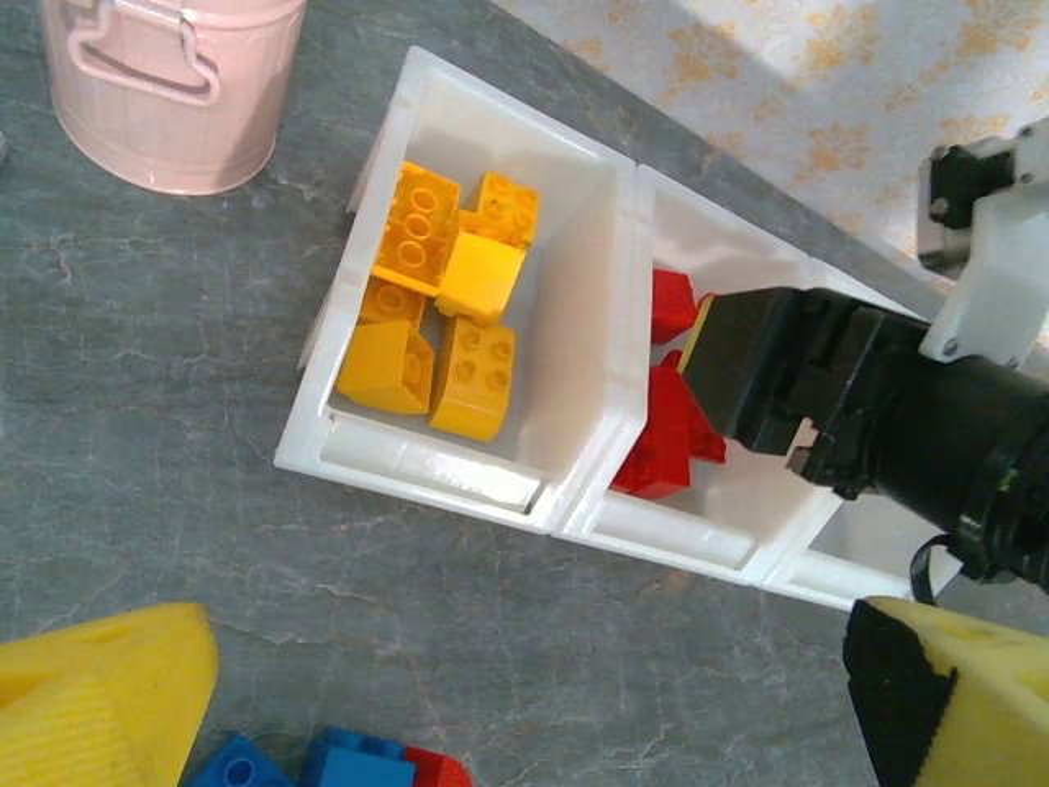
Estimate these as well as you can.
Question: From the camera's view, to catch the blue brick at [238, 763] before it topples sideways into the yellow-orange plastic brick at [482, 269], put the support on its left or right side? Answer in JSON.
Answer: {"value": "right"}

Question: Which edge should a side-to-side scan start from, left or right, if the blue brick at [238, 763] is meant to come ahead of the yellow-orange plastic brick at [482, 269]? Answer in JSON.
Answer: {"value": "left"}

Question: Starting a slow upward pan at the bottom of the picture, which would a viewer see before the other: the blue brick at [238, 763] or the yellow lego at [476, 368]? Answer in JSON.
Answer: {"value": "the blue brick"}

